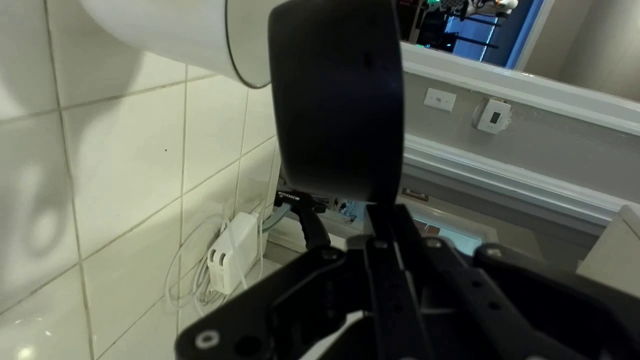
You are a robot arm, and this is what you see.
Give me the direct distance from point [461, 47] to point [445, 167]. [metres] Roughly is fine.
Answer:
2.9 meters
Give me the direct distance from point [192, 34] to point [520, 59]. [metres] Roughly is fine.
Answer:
4.2 meters
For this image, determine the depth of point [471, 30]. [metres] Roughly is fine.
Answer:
3.8 meters
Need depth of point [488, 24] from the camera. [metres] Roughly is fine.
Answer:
3.7 meters
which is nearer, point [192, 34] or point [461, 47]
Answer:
Point [192, 34]
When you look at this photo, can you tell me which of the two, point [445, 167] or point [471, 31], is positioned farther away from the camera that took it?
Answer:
Point [471, 31]
